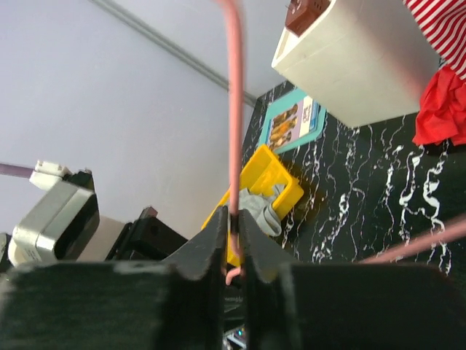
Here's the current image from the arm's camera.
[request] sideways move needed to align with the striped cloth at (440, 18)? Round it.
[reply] I need to move sideways to line up with the striped cloth, and the move is 10 in right.
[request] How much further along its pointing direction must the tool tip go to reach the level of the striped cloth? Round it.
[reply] The remaining forward travel before the fingers are even with the striped cloth is 11 in.
